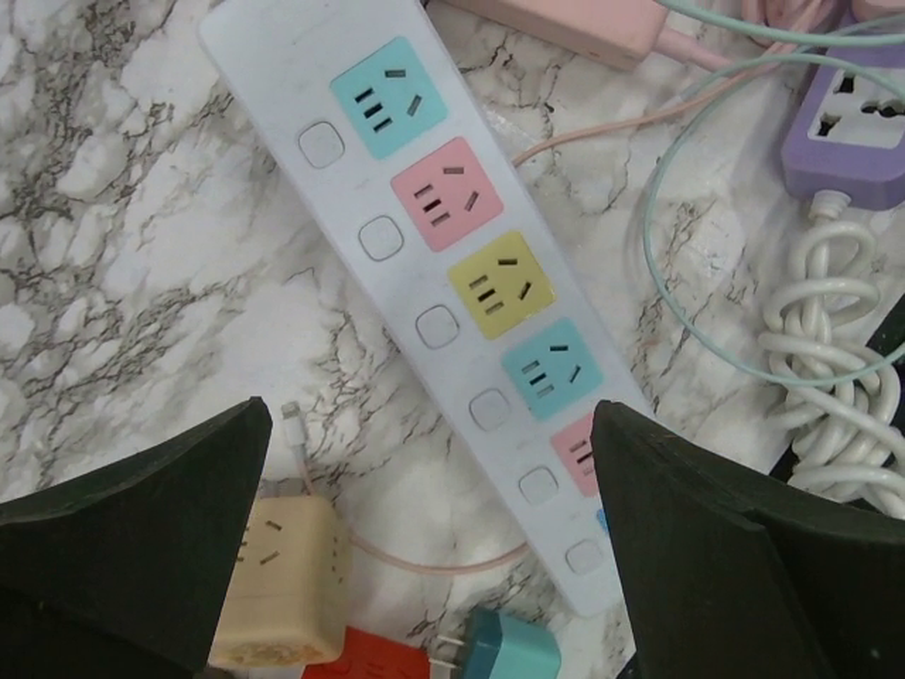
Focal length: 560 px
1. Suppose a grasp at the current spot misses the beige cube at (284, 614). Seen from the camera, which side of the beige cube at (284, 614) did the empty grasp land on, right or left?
Right.
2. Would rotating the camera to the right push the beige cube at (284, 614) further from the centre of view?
Yes.
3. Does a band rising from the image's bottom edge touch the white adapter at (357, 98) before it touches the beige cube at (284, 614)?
No.
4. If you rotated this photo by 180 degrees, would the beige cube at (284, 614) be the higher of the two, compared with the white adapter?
Yes.
